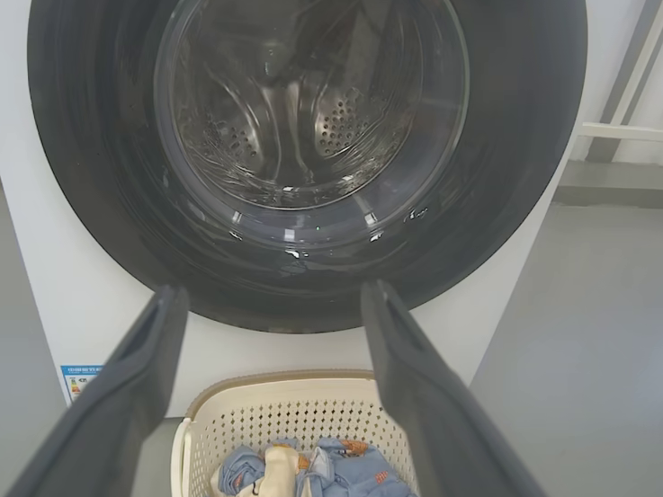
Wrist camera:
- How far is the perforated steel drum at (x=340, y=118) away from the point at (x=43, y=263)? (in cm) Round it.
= 35
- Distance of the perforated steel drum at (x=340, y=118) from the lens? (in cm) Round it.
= 47
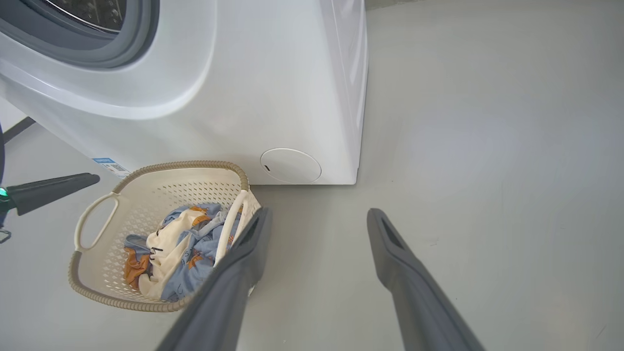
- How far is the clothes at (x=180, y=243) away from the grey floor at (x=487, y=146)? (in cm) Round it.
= 55
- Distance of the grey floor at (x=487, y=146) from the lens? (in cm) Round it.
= 41
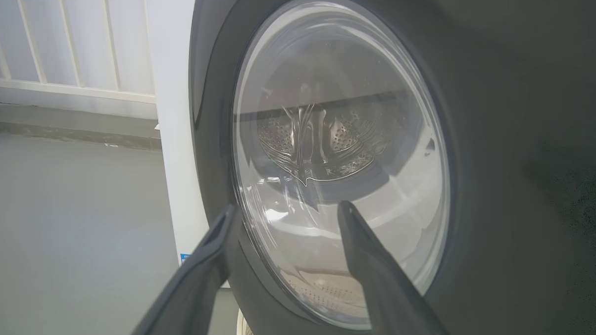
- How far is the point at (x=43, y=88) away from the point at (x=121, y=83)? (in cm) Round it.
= 36
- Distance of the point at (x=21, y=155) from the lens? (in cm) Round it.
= 94
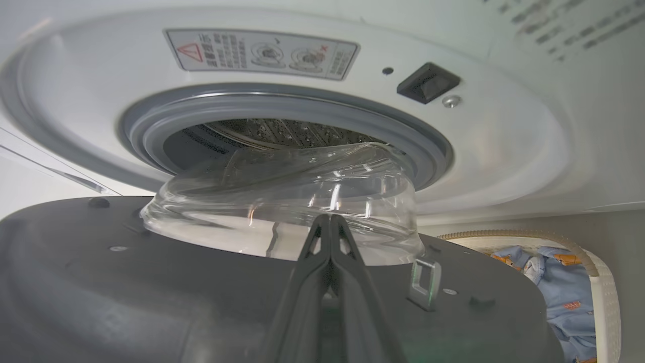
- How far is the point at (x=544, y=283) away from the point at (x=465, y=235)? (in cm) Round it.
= 14
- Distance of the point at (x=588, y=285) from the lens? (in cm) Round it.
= 34
